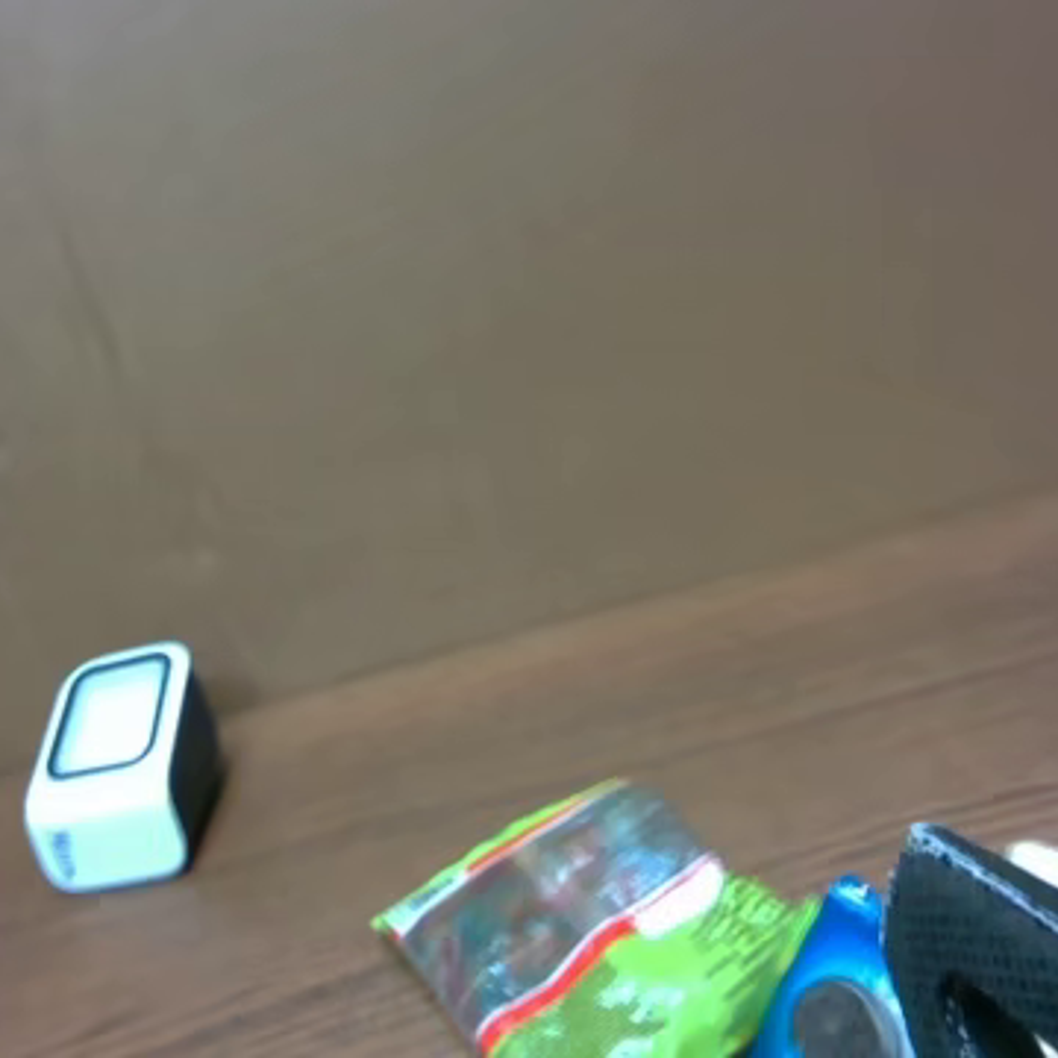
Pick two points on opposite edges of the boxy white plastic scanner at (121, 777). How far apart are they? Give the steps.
True size ~ 13.9 cm
Endpoints: (103, 658), (137, 881)
Apparent size = sqrt((137 - 103)**2 + (881 - 658)**2) = 226 px
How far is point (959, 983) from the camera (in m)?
0.083
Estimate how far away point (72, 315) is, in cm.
58.6
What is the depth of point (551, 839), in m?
0.433
